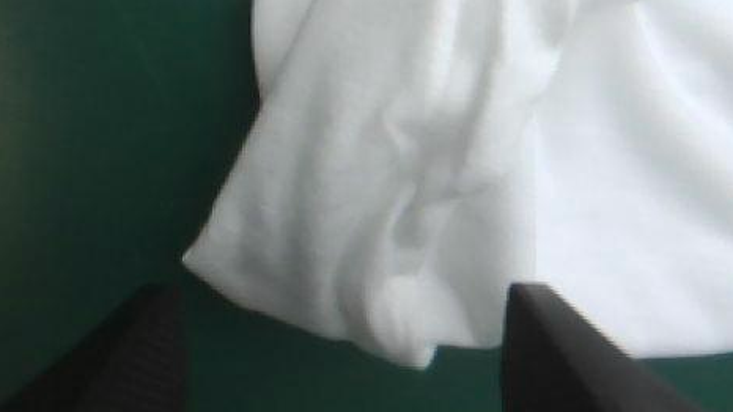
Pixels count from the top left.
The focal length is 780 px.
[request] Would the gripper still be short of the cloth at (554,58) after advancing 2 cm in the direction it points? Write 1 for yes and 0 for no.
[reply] 1
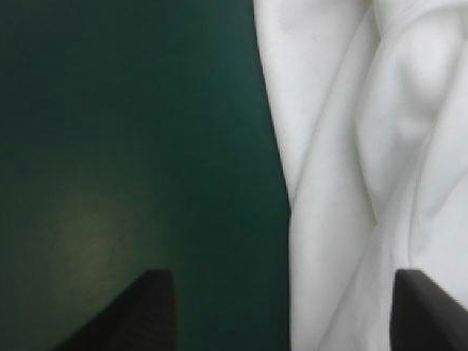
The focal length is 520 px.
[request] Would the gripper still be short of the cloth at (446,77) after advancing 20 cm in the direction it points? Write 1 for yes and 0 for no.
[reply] 0
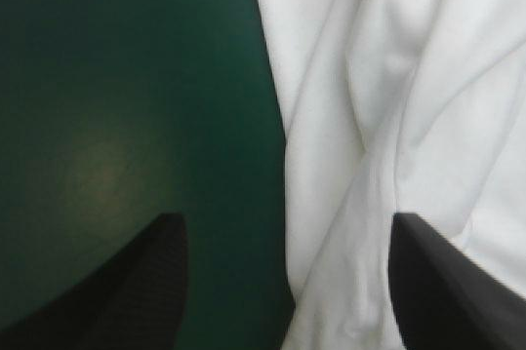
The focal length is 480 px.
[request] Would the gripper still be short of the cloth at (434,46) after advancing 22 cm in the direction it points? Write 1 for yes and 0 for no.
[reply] 0
